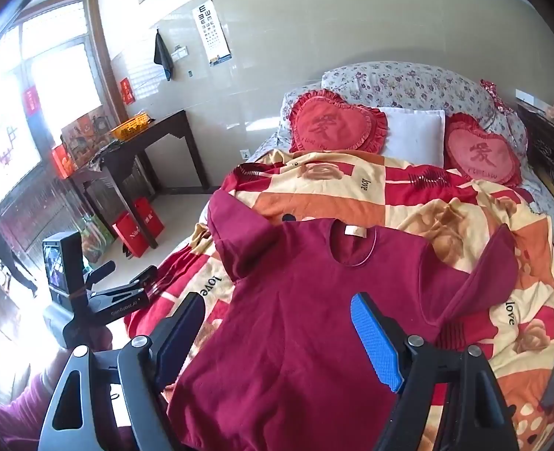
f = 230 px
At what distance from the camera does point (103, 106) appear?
About 154 cm
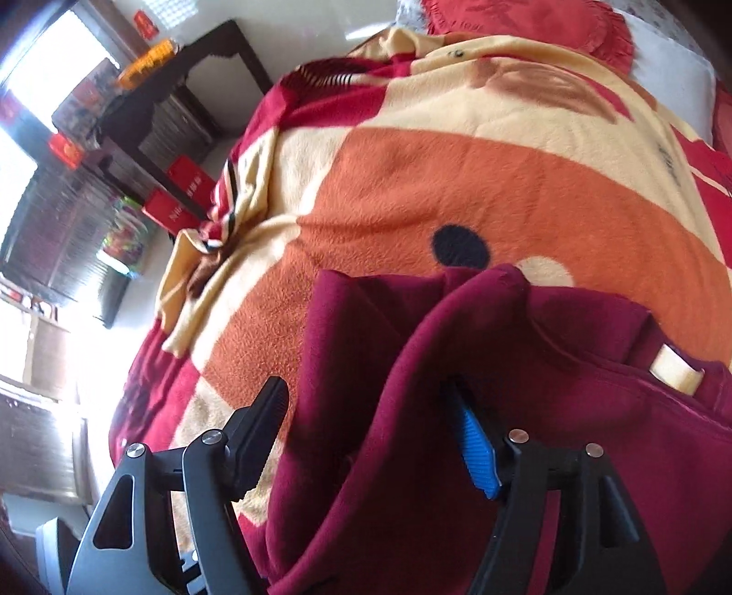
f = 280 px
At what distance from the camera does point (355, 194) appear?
About 18 cm
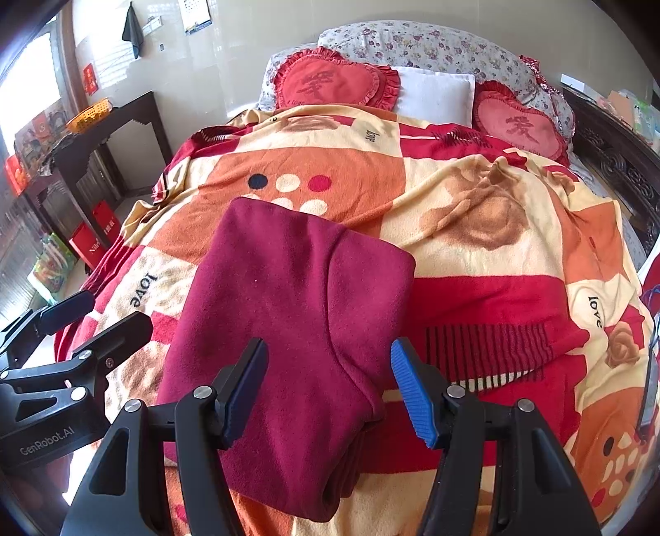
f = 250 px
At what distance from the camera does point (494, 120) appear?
About 61 cm
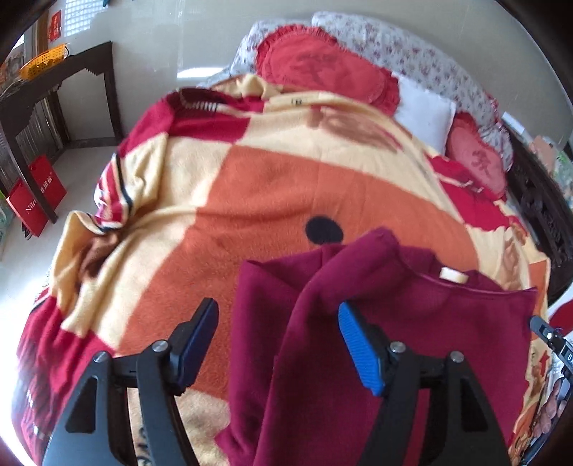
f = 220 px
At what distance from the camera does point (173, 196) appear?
About 20 cm
